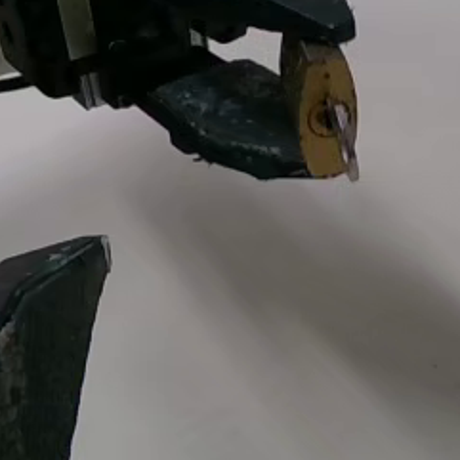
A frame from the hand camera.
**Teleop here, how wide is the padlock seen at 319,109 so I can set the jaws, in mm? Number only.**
12

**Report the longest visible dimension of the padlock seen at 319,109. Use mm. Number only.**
26

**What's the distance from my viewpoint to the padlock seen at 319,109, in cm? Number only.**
14.1

